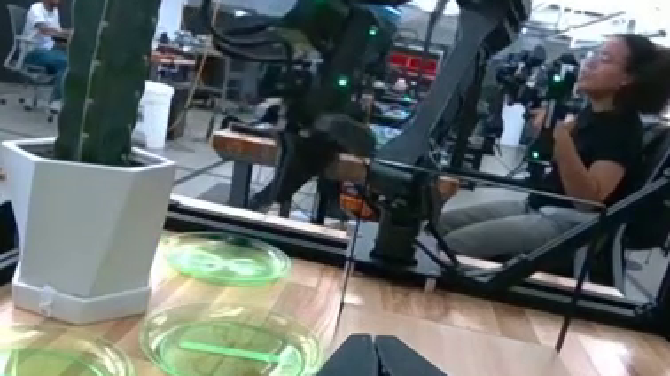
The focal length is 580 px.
To bring the tool in line with the green plate at (234, 348), nudge it left.
To bring the tool in line with the white potted cactus, nudge it left.
The fingertips would come level with the green plate at (234, 348) after a forward move of 36.0 centimetres.
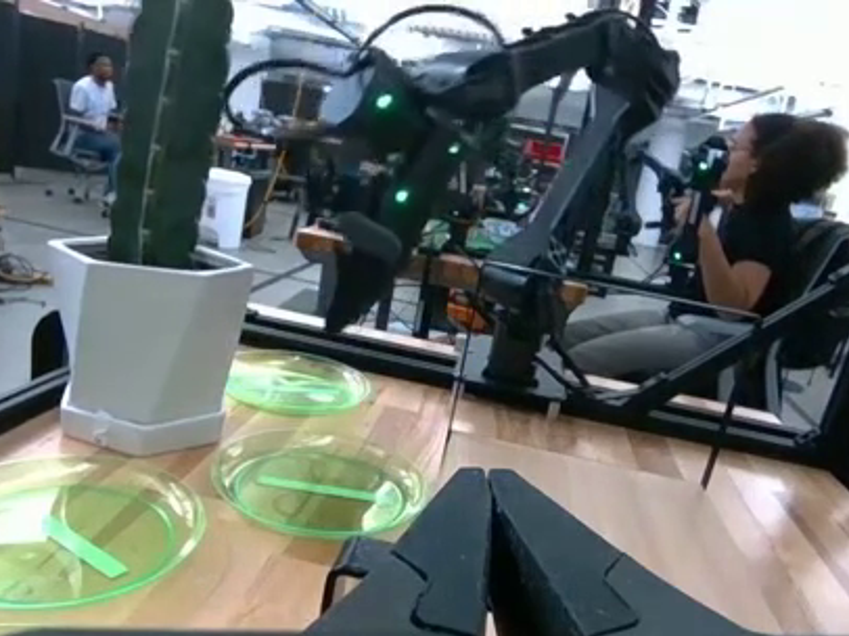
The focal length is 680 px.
To bring the tool in line with the green plate at (53, 532), nudge it left.
The fingertips would come level with the green plate at (53, 532) after a forward move of 24.9 centimetres.
